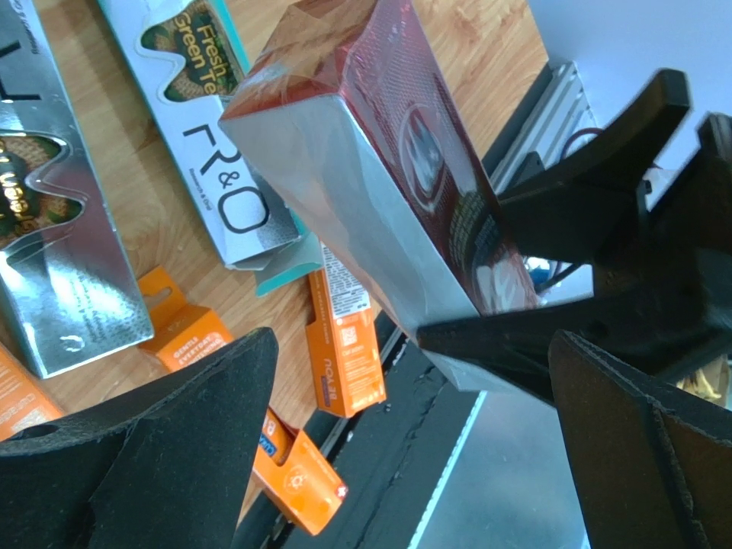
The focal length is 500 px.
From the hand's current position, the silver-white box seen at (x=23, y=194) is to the left.
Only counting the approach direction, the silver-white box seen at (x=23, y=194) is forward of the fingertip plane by seventy-two millimetres.
